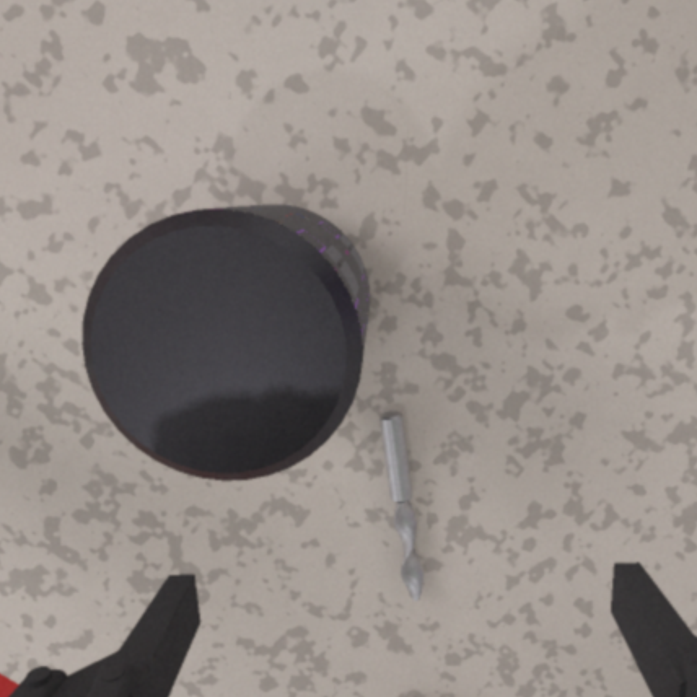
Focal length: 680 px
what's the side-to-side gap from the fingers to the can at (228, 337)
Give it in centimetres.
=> 4.5 to the left
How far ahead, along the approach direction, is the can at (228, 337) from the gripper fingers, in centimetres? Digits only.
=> 1.7
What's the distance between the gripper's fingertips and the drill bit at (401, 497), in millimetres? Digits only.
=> 118
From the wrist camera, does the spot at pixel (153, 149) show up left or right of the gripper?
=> left
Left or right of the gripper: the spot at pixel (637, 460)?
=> right
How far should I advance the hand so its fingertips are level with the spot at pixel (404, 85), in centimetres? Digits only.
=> 13.0
